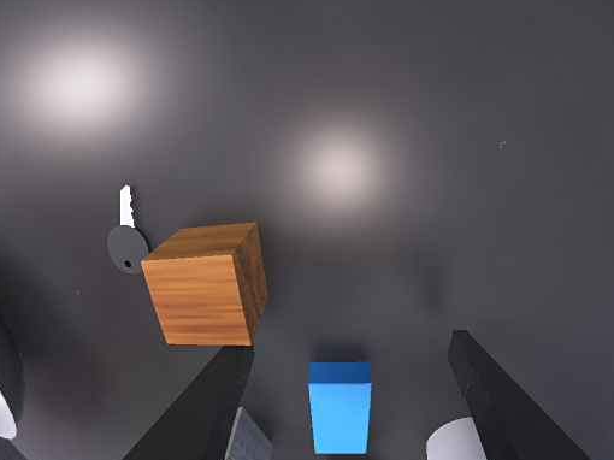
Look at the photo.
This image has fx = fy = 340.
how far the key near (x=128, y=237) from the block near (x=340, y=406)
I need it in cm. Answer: 13.4 centimeters
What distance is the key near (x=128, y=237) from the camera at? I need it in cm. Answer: 15.0 centimeters
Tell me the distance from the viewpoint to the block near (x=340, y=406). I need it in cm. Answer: 15.4 centimeters
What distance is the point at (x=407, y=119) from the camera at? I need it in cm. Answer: 12.6 centimeters
